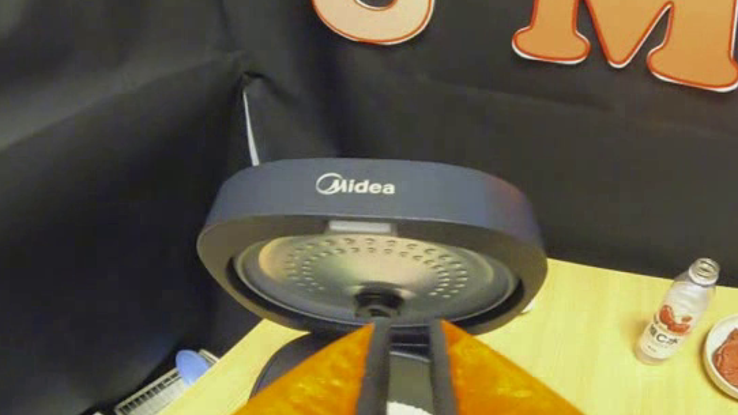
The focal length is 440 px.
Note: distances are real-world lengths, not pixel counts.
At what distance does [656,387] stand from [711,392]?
0.309ft

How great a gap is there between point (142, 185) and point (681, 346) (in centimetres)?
102.9

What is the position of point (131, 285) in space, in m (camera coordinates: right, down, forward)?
(-0.531, 0.212, 0.863)

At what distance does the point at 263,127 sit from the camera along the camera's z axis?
3.670 feet

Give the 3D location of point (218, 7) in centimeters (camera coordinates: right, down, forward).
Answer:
(-38.2, -54.1, 91.6)

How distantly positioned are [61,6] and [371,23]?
0.616 metres

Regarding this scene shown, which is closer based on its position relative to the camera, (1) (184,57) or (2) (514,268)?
(2) (514,268)

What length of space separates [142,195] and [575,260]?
89.0 centimetres

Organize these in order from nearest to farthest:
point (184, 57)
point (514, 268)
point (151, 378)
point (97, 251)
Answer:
point (514, 268) → point (97, 251) → point (184, 57) → point (151, 378)

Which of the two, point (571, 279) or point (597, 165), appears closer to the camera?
point (597, 165)

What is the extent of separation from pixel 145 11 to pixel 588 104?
885 millimetres

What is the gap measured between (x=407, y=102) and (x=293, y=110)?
0.370 meters

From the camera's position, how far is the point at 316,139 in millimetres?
1094

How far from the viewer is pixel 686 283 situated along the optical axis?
443 mm

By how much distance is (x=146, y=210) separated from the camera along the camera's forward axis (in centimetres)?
86.4

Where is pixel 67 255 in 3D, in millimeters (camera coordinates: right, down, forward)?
(-590, 127, 702)

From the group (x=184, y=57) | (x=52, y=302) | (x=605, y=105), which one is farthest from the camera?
(x=184, y=57)

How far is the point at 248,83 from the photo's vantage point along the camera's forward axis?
1056 millimetres

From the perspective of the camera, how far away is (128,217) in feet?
2.703

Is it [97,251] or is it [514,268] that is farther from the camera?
[97,251]

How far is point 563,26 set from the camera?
22.01 inches

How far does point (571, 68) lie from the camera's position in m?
0.586

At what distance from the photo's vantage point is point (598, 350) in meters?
0.572
